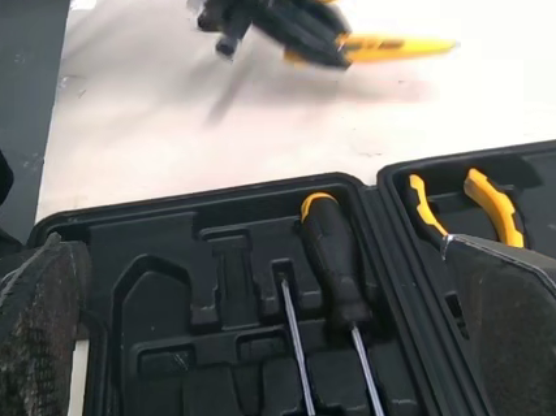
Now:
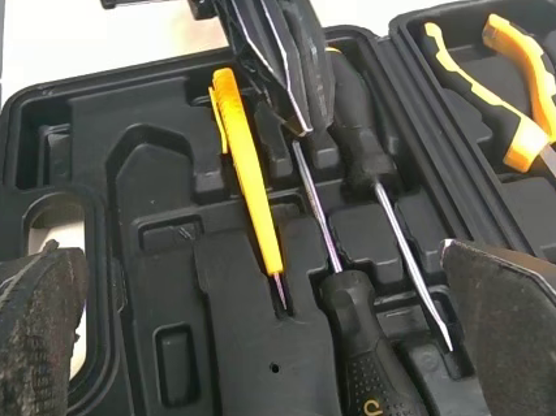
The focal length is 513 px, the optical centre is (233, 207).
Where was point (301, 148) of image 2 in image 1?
[289, 289]
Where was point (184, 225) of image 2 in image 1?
[179, 352]
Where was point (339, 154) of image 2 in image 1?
[322, 297]
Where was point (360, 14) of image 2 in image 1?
[357, 155]
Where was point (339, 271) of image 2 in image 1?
[311, 414]
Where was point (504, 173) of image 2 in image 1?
hidden
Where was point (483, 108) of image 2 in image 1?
hidden
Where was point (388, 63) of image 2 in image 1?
[373, 212]
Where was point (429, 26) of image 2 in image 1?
[413, 178]
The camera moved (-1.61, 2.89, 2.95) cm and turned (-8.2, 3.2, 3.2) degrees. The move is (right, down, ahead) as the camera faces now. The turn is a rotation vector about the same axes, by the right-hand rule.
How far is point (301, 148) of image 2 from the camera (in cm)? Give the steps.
In image 1: (289, 289)
Lens distortion: small
Corrected for the turn = (289, 289) rotated by (8.2, -3.2, -3.2) degrees = (262, 212)
Shift in y = 212 - 148 = 64 px
Pixels from centre = 212 - 207 = 5 px
Depth = (focal length · move down - pixels from centre · move ahead) / shift = (513 · 2.89 - 5 · 2.95) / 64 = (1482.57 - 14.75) / 64 = 1467.82 / 64 = 22.9 cm
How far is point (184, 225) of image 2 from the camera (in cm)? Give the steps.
In image 1: (179, 352)
Lens distortion: small
Corrected for the turn = (179, 352) rotated by (8.2, -3.2, -3.2) degrees = (158, 280)
Shift in y = 280 - 225 = 55 px
Pixels from centre = 280 - 207 = 73 px
Depth = (focal length · move down - pixels from centre · move ahead) / shift = (513 · 2.89 - 73 · 2.95) / 55 = (1482.57 - 215.35) / 55 = 1267.22 / 55 = 23.0 cm
